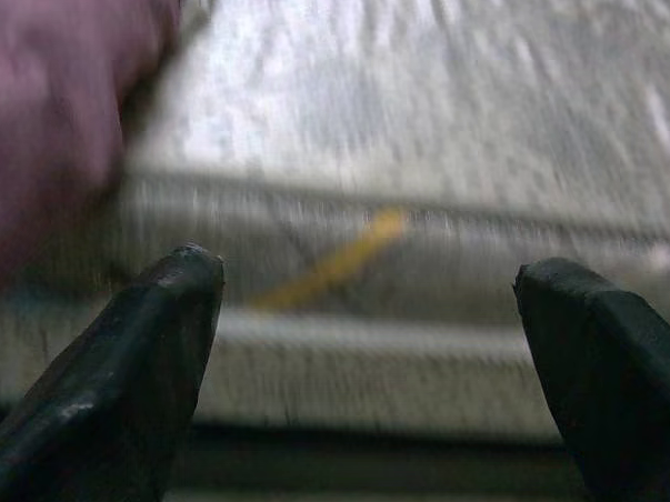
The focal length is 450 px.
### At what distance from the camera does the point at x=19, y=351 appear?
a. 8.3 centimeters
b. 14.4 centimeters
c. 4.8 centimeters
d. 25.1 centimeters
d. 25.1 centimeters

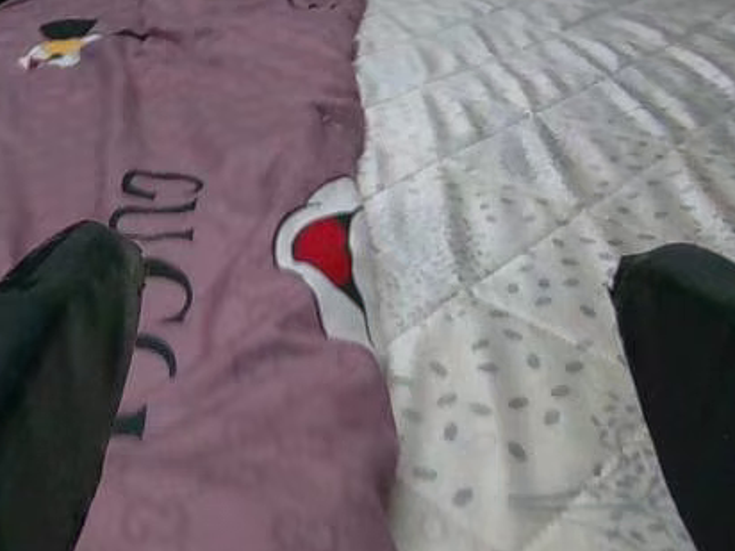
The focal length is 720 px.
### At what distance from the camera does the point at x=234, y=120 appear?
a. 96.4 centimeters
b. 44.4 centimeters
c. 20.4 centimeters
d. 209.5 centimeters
b. 44.4 centimeters

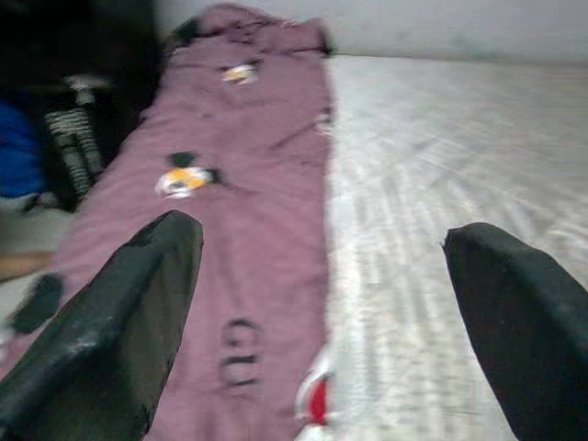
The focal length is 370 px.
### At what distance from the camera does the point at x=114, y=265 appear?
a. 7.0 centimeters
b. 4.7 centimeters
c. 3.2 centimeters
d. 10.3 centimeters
a. 7.0 centimeters

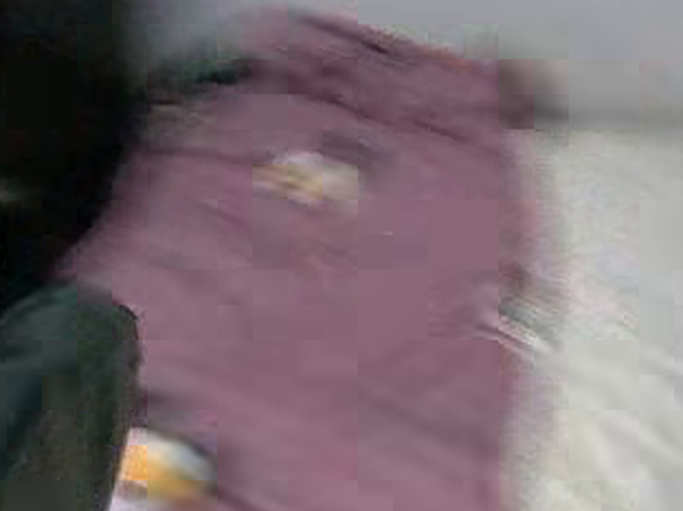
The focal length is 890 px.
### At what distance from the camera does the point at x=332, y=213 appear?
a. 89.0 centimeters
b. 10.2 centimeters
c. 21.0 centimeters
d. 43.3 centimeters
a. 89.0 centimeters

